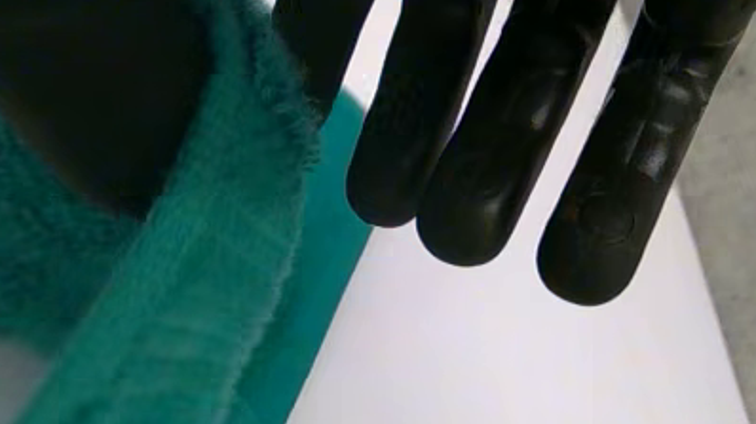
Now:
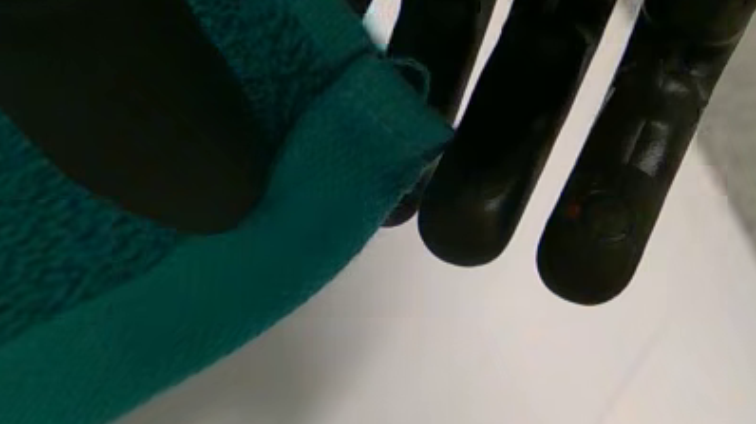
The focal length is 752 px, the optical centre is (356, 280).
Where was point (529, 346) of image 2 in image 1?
out of view
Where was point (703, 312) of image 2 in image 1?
out of view
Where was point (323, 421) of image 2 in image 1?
out of view
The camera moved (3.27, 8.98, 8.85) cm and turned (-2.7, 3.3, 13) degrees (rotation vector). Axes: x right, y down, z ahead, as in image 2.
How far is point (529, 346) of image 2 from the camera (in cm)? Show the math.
Match in image 1: out of view, so can't triangulate
Estimated depth: about 33.9 cm
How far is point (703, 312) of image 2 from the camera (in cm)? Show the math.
Match in image 1: out of view, so can't triangulate
Estimated depth: about 50.0 cm
